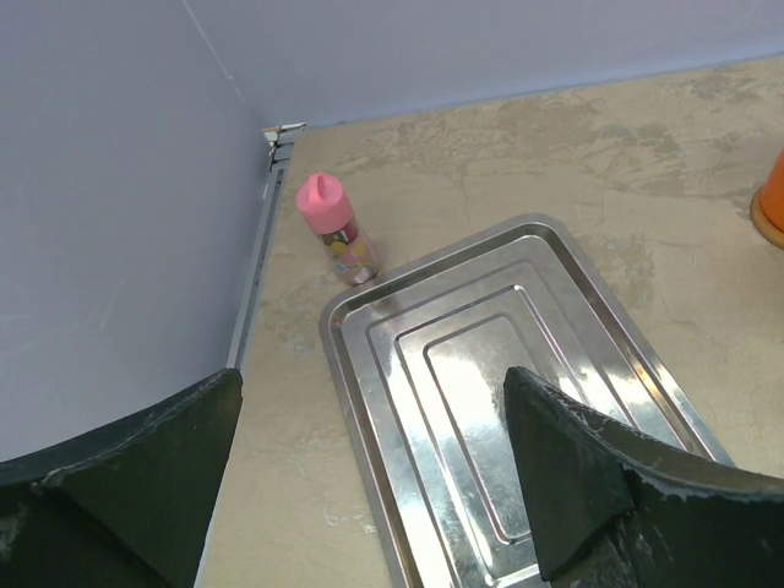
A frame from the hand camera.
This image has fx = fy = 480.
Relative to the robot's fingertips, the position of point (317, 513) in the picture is lower.
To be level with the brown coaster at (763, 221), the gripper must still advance 24.8 centimetres.
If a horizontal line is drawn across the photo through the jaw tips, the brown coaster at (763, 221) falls above it.
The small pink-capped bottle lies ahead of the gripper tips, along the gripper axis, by 24.0 centimetres.
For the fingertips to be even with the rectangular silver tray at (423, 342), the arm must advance 18.9 centimetres.
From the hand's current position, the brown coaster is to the right.
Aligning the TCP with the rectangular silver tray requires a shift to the right.
